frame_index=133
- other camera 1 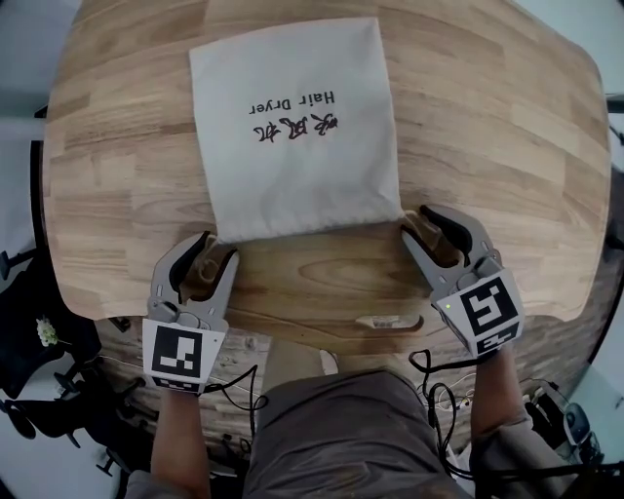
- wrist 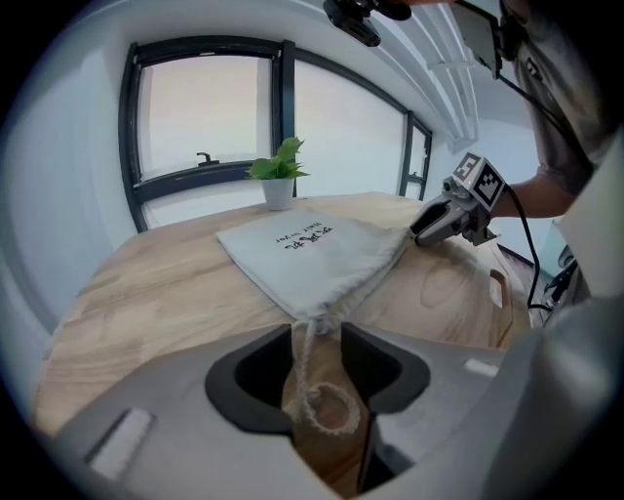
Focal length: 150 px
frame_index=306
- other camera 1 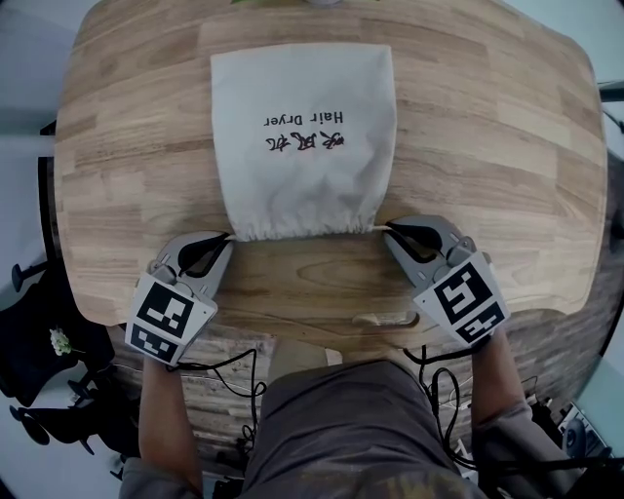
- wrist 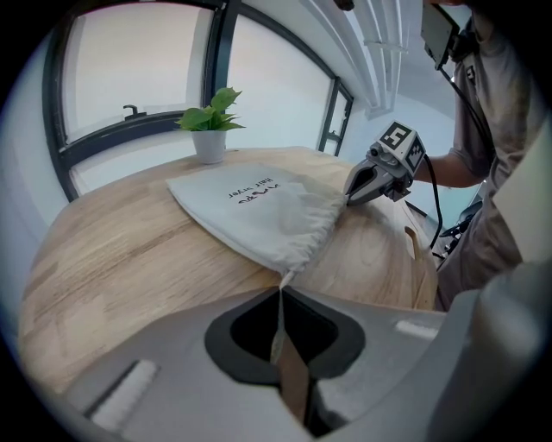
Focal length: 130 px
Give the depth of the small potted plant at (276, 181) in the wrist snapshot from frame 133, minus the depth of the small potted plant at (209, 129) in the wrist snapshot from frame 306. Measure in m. 0.107 meters
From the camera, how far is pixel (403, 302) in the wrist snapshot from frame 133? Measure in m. around 0.138 meters
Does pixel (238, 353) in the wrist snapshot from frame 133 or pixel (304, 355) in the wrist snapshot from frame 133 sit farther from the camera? pixel (304, 355) in the wrist snapshot from frame 133
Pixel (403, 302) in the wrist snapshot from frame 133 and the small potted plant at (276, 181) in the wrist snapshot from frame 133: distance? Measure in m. around 0.421 meters
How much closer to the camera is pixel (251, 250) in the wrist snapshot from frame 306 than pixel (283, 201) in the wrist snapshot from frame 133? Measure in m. 0.308 meters
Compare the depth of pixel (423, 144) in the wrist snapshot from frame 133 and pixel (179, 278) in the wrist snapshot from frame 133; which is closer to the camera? pixel (179, 278) in the wrist snapshot from frame 133
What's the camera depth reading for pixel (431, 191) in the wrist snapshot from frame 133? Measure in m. around 2.126 meters
